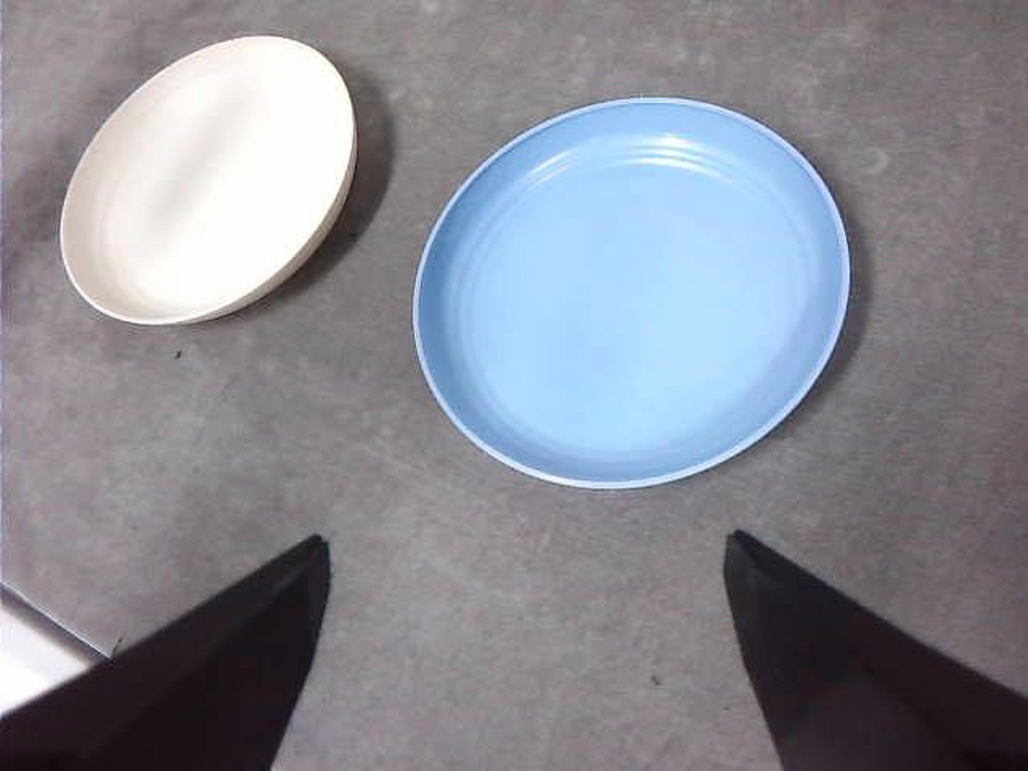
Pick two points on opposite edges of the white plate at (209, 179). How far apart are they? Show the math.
Real size ~ 19.6 cm
Edges: (91, 304), (332, 63)
Apparent size = sqrt((332 - 91)**2 + (304 - 63)**2) = 341 px
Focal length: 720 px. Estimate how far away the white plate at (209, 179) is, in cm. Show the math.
Distance from the camera = focal length * real size / apparent size = 720 * 19.6 / 341 = 41.4 cm
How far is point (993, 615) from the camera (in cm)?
27.2
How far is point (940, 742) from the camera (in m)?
0.068
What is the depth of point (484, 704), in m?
0.309
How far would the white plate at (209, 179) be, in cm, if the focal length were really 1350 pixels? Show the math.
Distance from the camera = focal length * real size / apparent size = 1350 * 19.6 / 341 = 77.6 cm
